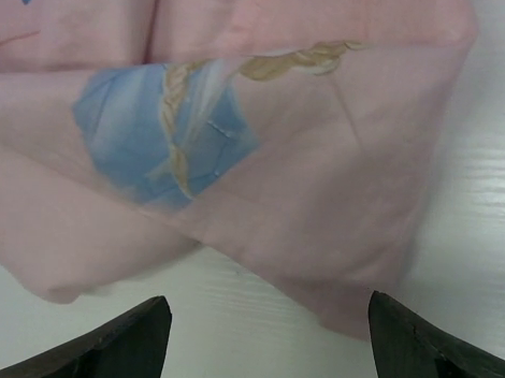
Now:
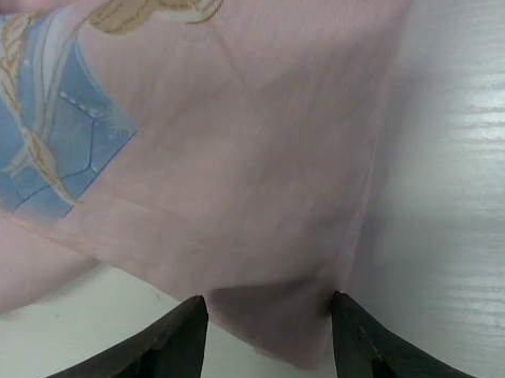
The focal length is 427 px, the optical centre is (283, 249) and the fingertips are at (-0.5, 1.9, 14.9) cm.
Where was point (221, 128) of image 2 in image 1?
[324, 144]
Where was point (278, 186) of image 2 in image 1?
[359, 187]
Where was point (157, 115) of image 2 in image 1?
[277, 135]
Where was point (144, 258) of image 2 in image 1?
[241, 242]
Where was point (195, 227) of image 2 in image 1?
[287, 218]
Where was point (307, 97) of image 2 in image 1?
[387, 126]
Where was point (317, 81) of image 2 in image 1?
[396, 115]
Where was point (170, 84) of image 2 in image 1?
[294, 114]
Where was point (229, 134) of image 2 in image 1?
[328, 148]
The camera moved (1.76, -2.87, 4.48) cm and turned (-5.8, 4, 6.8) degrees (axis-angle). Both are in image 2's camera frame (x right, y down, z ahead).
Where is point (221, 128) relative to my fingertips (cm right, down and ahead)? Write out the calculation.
Same point in image 1: (324, 144)
Lens distortion: small
Corrected for the turn = (324, 144) rotated by (5.8, -4, -6.8) degrees = (279, 95)
Parallax in x = 279 - 221 = 58 px
Pixels from centre = 279 - 283 = -4 px
Depth = (focal length * move right - pixels from centre * move ahead) / parallax = (427 * 1.76 - (-4) * 4.48) / 58 = (751.52 - (-17.92)) / 58 = 769.44 / 58 = 13.3 cm
Right of the camera = (x - centre x) * depth / focal length = (221 - 283) * 13.3 / 427 = -1.9 cm
Down from the camera = (y - centre y) * depth / focal length = (128 - 249) * 13.3 / 427 = -3.8 cm
Offset = (right, down, depth) - fingertips = (-1.9, -3.8, 13.3) - (-0.5, 1.9, 14.9) = (-1.4, -5.7, -1.6) cm
Is that point where the fingertips would close? no
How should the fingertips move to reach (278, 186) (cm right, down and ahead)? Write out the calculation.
Same point in image 1: (359, 187)
Lens distortion: small
Corrected for the turn = (359, 187) rotated by (5.8, -4, -6.8) degrees = (319, 136)
Parallax in y = 136 - 186 = -50 px
Pixels from centre = 136 - 249 = -113 px
Depth = (focal length * move down - pixels from centre * move ahead) / parallax = (427 * (-2.87) - (-113) * 4.48) / (-50) = (-1225.49 - (-506.24)) / (-50) = -719.25 / (-50) = 14.4 cm
Right of the camera = (x - centre x) * depth / focal length = (278 - 283) * 14.4 / 427 = -0.2 cm
Down from the camera = (y - centre y) * depth / focal length = (186 - 249) * 14.4 / 427 = -2.1 cm
Offset = (right, down, depth) - fingertips = (-0.2, -2.1, 14.4) - (-0.5, 1.9, 14.9) = (0.3, -4.0, -0.5) cm
Is that point where the fingertips would close? no
